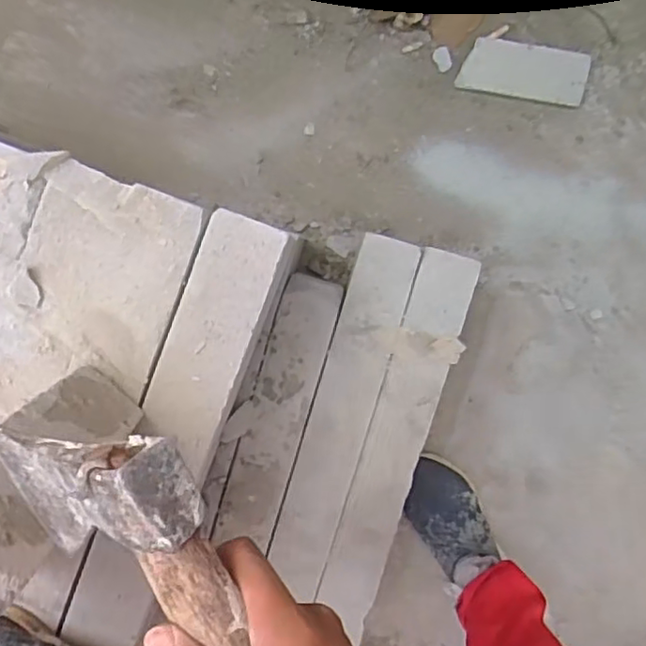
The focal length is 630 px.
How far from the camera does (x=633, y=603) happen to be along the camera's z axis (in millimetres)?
1030

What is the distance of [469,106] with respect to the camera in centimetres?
94.0

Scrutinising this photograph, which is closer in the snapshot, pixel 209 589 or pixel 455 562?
pixel 209 589

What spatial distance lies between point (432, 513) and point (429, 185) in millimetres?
497

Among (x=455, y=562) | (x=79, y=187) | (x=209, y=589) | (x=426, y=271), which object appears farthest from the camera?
(x=455, y=562)

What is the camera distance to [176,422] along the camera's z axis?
0.601 meters

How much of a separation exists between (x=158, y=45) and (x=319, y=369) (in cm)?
55.5

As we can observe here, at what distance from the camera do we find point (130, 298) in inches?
23.23

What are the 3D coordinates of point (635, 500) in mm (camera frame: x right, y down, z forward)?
(501, 285, 1008)

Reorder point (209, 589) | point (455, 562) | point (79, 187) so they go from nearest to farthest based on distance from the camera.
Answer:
point (209, 589) < point (79, 187) < point (455, 562)

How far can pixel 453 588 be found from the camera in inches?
35.32

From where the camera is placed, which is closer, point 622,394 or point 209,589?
point 209,589

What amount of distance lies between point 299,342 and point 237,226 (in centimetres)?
24.3

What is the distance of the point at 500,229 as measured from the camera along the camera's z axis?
95.6 cm

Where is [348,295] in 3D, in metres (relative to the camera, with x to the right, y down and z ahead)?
(0.032, -0.035, 0.787)

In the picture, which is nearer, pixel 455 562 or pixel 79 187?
pixel 79 187

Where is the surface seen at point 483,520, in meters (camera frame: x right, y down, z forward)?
(0.246, 0.304, 0.968)

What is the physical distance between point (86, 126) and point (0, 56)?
160 millimetres

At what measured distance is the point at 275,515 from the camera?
815 mm

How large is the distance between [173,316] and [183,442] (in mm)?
121

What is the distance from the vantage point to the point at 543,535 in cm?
100.5

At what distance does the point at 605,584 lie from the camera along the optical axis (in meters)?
1.023

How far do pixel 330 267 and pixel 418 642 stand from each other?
0.623 metres
